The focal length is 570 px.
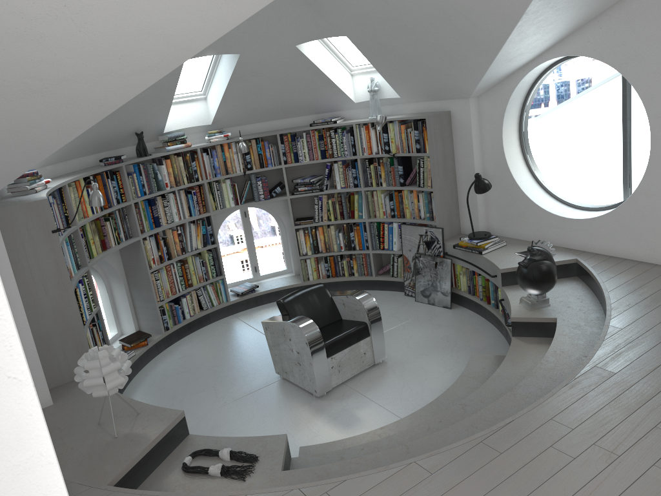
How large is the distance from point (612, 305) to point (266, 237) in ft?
99.8

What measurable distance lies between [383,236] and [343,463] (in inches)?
151

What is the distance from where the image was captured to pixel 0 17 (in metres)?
1.98

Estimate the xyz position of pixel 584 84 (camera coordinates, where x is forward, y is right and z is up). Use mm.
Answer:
(32567, 14457, 8337)

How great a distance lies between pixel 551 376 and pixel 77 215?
162 inches

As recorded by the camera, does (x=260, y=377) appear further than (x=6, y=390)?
Yes

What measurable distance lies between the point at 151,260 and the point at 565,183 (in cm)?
2068

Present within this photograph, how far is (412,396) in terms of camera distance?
15.3 feet

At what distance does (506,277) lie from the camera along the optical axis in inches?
205

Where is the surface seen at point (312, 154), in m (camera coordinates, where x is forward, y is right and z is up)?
(6.74, -0.21, 0.90)

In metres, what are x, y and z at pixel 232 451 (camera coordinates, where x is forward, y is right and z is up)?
(3.37, -0.58, -1.30)

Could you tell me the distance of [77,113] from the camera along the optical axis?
9.51ft

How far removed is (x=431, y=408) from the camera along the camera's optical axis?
416cm

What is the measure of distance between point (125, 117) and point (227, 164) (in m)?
1.36

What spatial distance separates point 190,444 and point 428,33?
141 inches

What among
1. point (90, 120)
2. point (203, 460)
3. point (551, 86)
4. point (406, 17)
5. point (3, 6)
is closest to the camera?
point (3, 6)

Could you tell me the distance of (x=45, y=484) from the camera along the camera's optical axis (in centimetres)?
147

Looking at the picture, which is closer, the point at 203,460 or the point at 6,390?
the point at 6,390

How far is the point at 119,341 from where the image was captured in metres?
5.97

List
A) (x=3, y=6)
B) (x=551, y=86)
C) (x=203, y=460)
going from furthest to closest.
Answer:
(x=551, y=86), (x=203, y=460), (x=3, y=6)

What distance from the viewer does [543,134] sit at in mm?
24287

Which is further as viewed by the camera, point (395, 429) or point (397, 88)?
point (397, 88)

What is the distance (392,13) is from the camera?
15.0 ft
